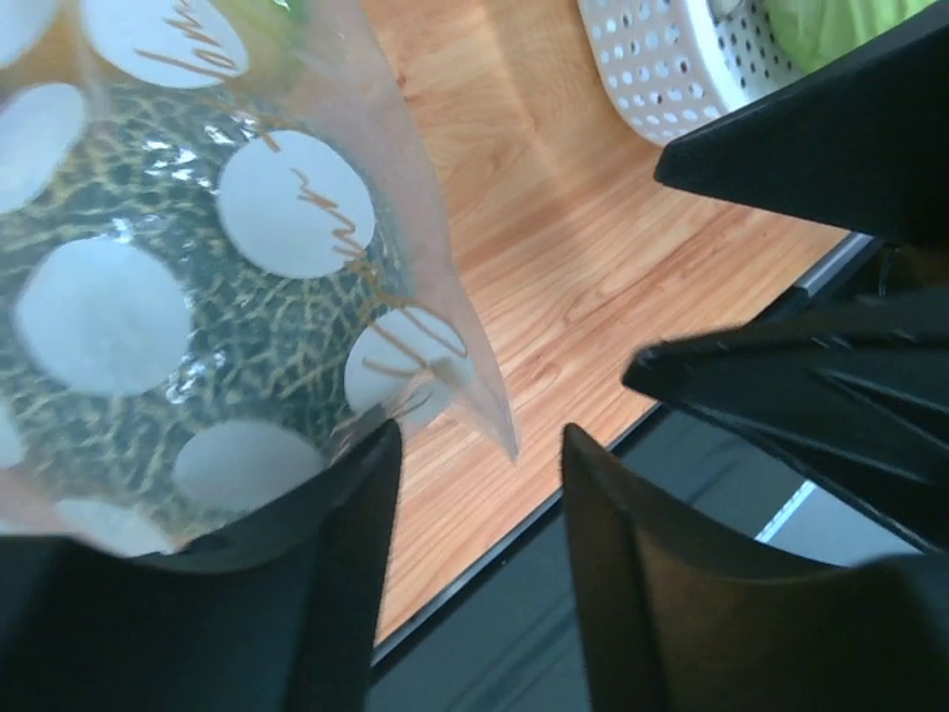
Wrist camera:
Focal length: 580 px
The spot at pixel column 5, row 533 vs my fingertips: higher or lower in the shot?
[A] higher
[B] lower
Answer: B
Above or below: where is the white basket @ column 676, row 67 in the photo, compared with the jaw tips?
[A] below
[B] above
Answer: B
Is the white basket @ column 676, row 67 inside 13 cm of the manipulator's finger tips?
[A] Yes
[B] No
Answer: B
